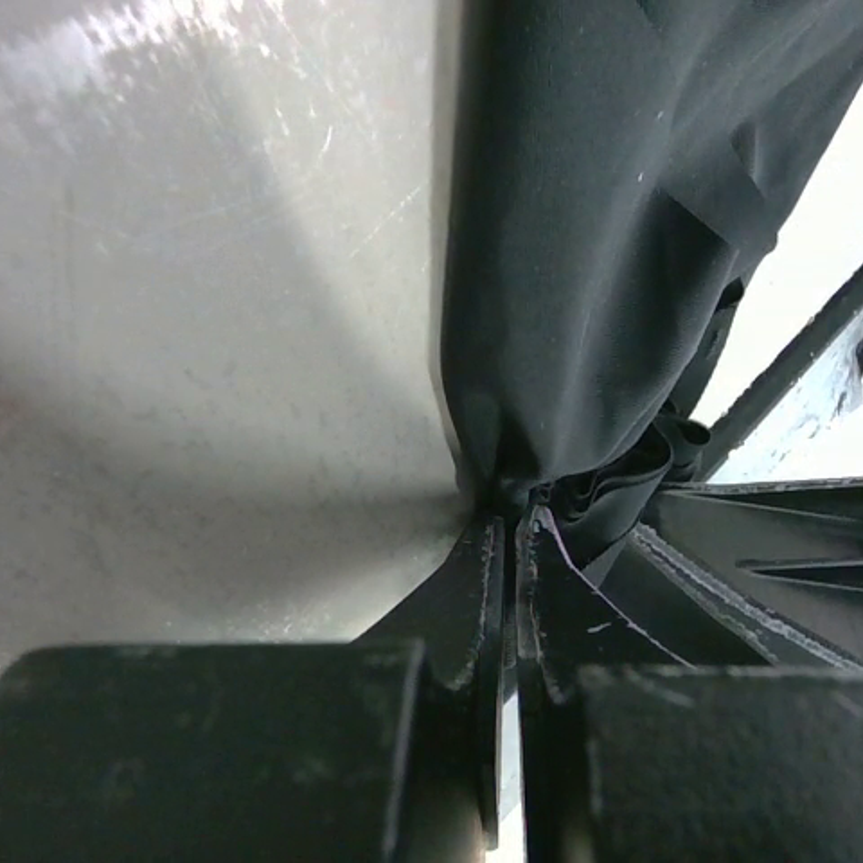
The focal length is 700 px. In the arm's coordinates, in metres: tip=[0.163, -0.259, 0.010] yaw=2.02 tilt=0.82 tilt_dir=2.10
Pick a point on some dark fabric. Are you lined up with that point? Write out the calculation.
Dark fabric: pixel (649, 135)
Where the gripper would land if it went straight down: (492, 509)
Gap right in the picture ≈ 0.028 m
Gap up in the picture ≈ 0.076 m
Picture right, in the arm's axes = (cos(yaw), sin(yaw)) = (cos(2.02), sin(2.02)) = (-0.434, 0.901)
Picture up, in the arm's axes = (-sin(yaw), cos(yaw)) = (-0.901, -0.434)
Move = gap right · picture right + gap up · picture up = 0.028 · (-0.434, 0.901) + 0.076 · (-0.901, -0.434) = (-0.081, -0.008) m
Goal = tip + move = (0.163, -0.259) + (-0.081, -0.008) = (0.082, -0.267) m
Length of the move = √((-0.081)² + (-0.008)²) = 0.081 m
Lined up (within 0.02 m)? 0.081 ≥ 0.02, so no
